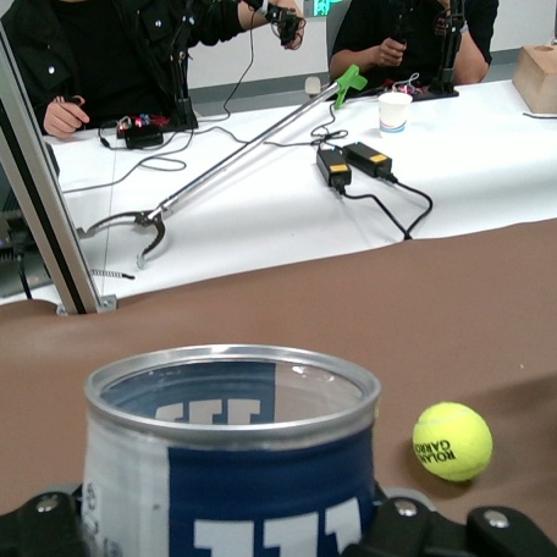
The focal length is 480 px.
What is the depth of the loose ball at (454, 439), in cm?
42.3
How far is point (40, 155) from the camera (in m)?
0.492
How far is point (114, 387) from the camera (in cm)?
13.2
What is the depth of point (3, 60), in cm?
42.9
